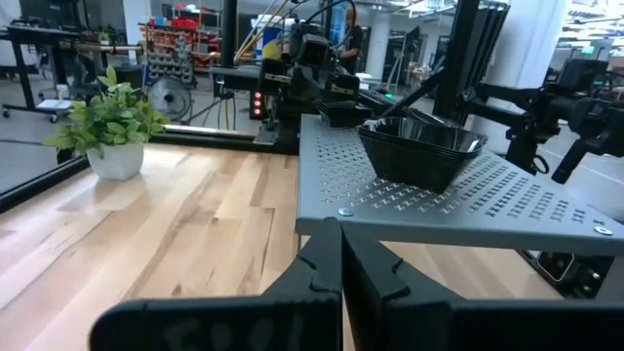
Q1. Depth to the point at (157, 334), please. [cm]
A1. Around 3.7 cm.

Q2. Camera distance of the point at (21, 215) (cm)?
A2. 48.4 cm.

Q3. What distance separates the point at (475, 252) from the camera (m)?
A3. The point at (475, 252) sits about 0.470 m away.

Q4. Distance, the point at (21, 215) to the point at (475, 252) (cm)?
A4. Around 69.6 cm, point to point.

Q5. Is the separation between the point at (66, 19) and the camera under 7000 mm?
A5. yes

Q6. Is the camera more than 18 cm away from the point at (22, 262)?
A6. yes

